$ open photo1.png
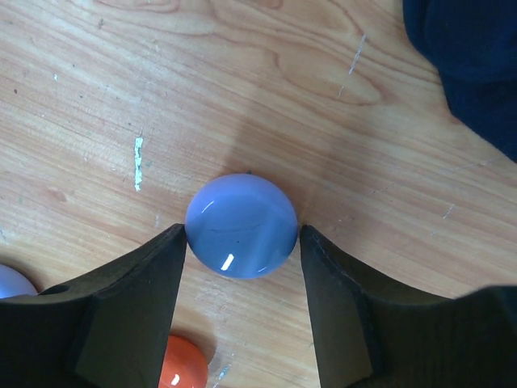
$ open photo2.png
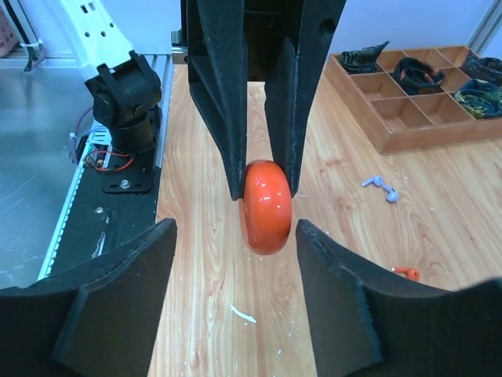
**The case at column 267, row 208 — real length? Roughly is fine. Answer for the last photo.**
0.05 m.

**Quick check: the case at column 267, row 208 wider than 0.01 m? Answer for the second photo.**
Yes.

